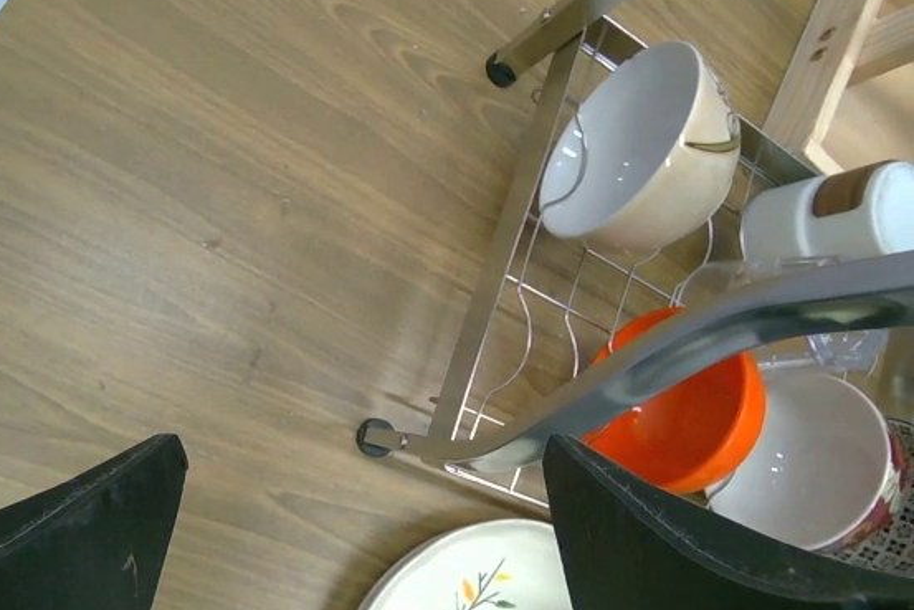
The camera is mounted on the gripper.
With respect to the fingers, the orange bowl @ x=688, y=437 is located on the right.
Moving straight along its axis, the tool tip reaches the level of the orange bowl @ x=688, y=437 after 12.0 cm.
